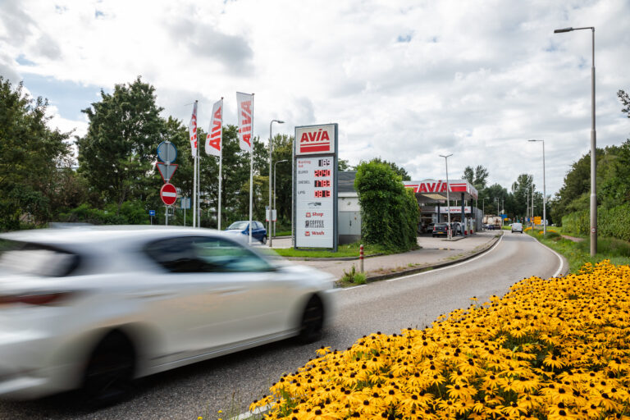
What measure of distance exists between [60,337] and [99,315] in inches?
11.6

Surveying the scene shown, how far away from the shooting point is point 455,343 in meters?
3.00

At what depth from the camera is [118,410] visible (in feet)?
10.4

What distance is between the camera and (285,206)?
189 ft

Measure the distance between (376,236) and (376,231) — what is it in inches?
11.2

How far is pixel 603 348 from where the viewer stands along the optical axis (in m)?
3.21

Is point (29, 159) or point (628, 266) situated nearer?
point (628, 266)

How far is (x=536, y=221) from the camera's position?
58.9 metres

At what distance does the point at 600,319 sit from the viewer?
3730 mm

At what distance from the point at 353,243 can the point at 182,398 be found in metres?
20.6

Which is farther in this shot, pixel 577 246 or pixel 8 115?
pixel 577 246

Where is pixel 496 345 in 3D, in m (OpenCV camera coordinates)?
(1.36, 1.02, 2.93)

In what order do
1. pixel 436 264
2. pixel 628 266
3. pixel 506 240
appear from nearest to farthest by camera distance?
1. pixel 628 266
2. pixel 436 264
3. pixel 506 240

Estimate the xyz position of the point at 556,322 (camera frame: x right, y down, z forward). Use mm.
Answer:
(2175, 1015, 3516)

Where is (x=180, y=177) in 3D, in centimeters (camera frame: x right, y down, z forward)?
(-1507, -364, 4388)

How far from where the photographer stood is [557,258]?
18812 mm

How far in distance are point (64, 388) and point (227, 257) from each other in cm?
187

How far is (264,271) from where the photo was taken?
182 inches

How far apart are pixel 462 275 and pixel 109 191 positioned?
3638 centimetres

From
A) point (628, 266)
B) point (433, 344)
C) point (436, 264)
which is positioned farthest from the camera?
point (436, 264)

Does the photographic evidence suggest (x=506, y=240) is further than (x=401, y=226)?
Yes

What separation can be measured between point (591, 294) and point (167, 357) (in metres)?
5.45

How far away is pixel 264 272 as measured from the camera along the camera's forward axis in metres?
4.60
